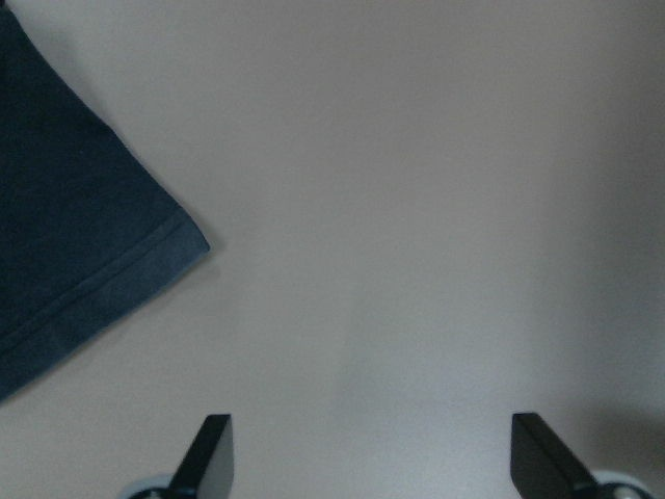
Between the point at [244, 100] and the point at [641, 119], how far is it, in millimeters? 297 millimeters
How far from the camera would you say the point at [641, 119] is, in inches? 14 inches
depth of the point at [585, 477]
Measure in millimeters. 107 millimeters
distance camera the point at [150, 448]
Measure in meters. 0.23 meters
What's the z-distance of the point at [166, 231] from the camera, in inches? 10 inches
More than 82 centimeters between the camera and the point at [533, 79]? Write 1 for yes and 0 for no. 0
